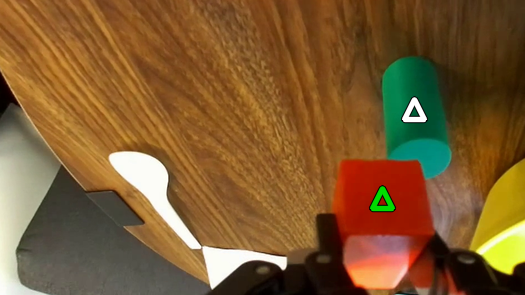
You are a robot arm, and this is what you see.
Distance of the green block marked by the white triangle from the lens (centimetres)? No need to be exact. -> 19cm.
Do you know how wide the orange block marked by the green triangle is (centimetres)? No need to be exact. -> 3cm.
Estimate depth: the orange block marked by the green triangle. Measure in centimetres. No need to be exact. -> 14cm.
